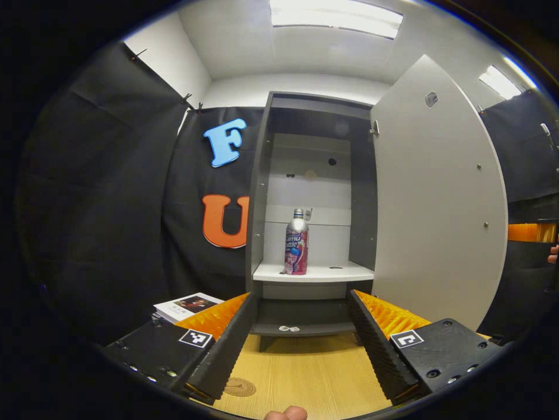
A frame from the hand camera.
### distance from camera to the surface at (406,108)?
approx. 29.7 centimetres

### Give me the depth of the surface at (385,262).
approx. 38.5 centimetres

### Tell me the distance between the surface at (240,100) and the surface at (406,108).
approx. 179.1 centimetres

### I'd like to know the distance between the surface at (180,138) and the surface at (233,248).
approx. 81.6 centimetres

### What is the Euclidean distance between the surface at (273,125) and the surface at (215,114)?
approx. 67.6 centimetres

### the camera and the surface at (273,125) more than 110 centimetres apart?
nope

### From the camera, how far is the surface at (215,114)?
approx. 104.0 centimetres

